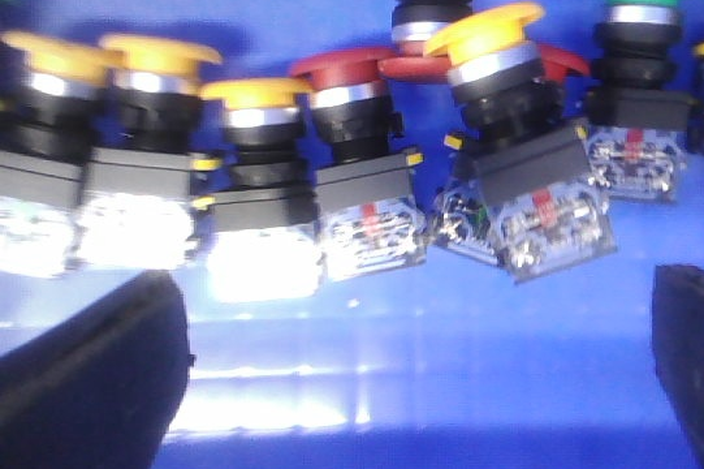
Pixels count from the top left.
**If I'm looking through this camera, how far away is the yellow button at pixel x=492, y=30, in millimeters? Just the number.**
189

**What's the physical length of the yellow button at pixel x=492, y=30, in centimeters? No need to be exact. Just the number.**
4

